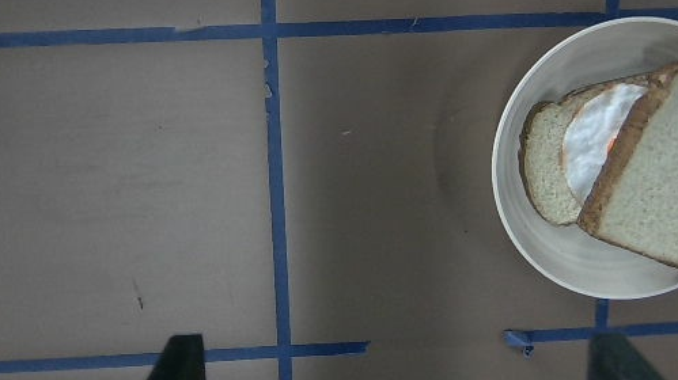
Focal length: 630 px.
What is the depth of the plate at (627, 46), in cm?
45.4
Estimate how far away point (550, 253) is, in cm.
45.8
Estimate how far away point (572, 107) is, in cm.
43.5
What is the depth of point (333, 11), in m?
0.434
